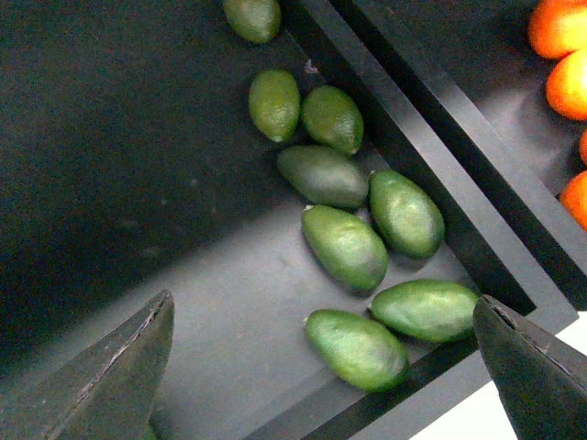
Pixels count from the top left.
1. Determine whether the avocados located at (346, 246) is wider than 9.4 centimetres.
No.
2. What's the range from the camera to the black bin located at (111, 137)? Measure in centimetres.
41.6 centimetres.
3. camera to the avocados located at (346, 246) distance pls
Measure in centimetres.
32.6 centimetres.
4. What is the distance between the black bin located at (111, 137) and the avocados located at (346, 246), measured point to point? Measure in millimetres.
296 millimetres.
